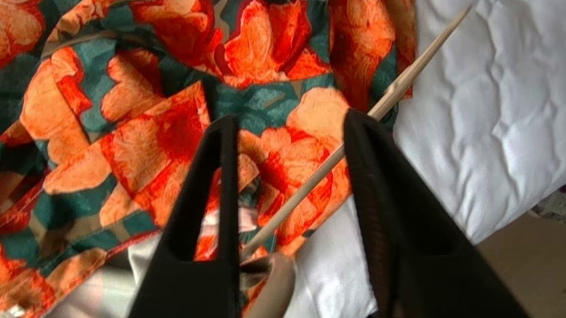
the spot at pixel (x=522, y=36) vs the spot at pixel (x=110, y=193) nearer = The spot at pixel (x=110, y=193)
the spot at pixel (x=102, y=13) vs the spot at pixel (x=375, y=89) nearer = The spot at pixel (x=102, y=13)
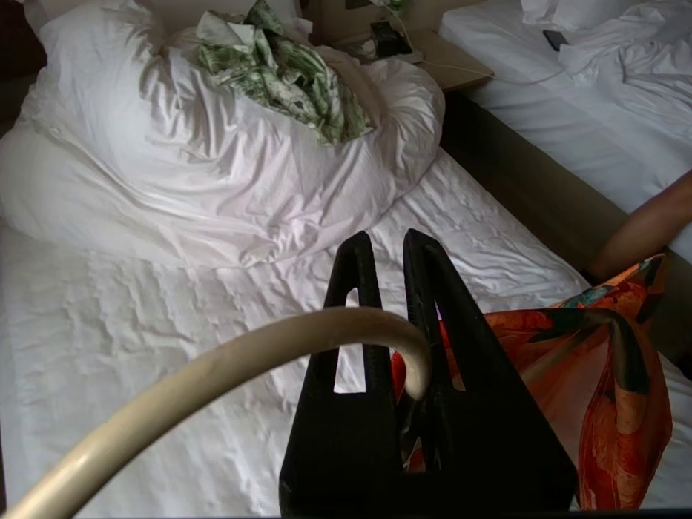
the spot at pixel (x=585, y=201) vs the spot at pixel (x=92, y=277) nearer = The spot at pixel (x=92, y=277)
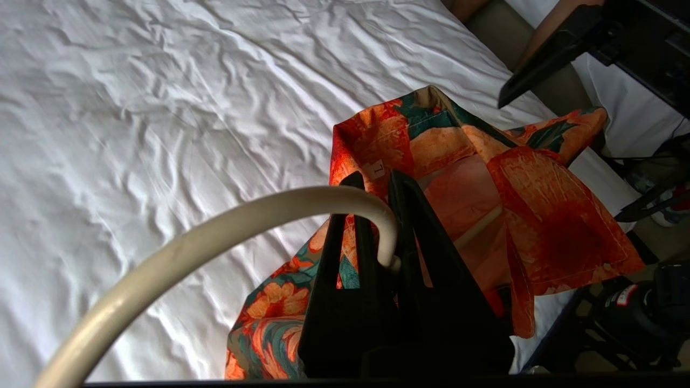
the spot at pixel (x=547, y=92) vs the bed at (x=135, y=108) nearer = The bed at (x=135, y=108)
